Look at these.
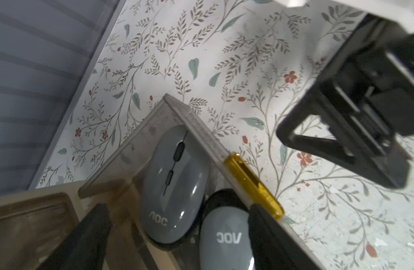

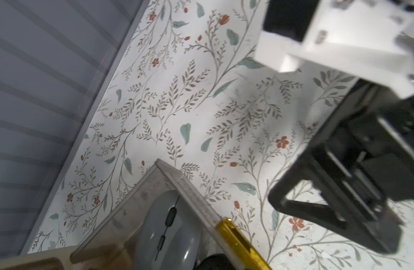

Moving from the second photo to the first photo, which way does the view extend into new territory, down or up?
Down.
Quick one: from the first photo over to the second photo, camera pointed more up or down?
Up.
